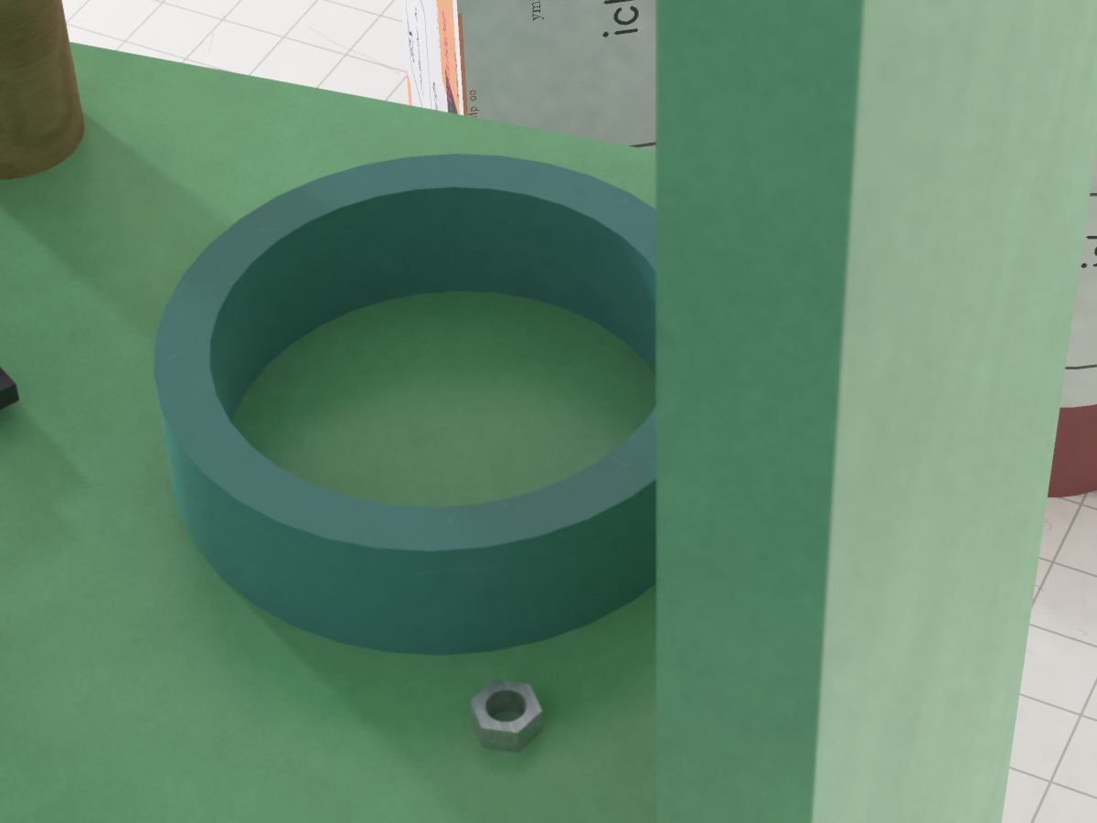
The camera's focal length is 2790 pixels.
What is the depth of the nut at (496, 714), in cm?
42.6
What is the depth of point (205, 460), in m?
0.435
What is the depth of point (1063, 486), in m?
0.881
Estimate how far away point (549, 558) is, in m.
0.426
